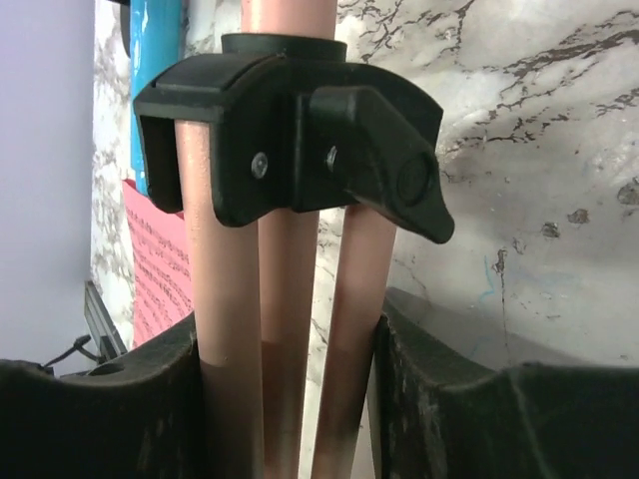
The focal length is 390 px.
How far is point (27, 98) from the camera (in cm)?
60.7
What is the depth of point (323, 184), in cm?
8.0
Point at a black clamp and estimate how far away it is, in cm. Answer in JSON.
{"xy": [316, 130], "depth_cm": 7.3}
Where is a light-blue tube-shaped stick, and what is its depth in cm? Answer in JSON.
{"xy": [156, 19], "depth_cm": 27.9}
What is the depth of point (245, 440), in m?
0.089
